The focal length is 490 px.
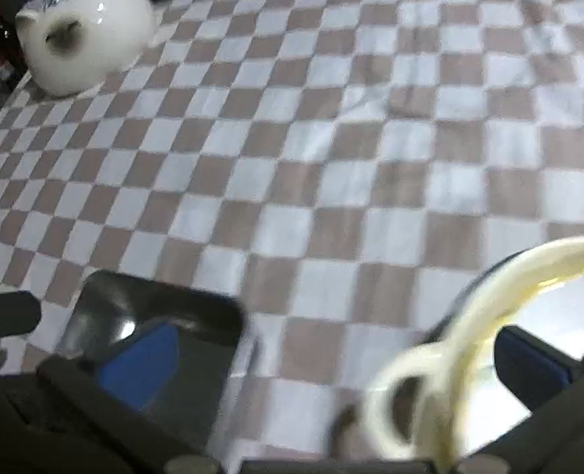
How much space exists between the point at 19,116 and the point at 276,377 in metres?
0.533

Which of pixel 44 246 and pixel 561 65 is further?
pixel 44 246

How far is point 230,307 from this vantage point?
0.907 feet

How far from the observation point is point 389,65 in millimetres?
396

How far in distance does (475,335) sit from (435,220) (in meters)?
0.122

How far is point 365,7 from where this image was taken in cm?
45.0

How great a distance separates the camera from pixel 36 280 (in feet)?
1.339

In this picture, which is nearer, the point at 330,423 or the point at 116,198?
the point at 330,423

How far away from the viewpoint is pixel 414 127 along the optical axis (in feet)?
1.158

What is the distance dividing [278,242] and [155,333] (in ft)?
0.715

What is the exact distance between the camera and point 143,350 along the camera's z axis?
11.8 cm

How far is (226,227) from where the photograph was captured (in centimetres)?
36.3

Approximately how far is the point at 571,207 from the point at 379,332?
0.146 m

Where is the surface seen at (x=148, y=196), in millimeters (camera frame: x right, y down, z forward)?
(-124, -34, 411)

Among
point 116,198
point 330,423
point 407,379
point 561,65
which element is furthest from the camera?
point 116,198

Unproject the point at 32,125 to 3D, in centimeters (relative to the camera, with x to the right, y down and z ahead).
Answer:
(-33.8, -13.9, 56.0)

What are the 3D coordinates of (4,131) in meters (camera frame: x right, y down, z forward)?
(-0.398, -0.138, 0.583)

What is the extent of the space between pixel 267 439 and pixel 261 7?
0.446m

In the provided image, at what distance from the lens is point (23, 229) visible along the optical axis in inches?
17.86

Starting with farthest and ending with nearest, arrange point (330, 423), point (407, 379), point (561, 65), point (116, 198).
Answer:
point (116, 198) > point (561, 65) > point (330, 423) > point (407, 379)

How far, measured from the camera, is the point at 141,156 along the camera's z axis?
444 millimetres

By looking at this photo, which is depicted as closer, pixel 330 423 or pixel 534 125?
pixel 330 423

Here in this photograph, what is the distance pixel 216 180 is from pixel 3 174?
32.4cm
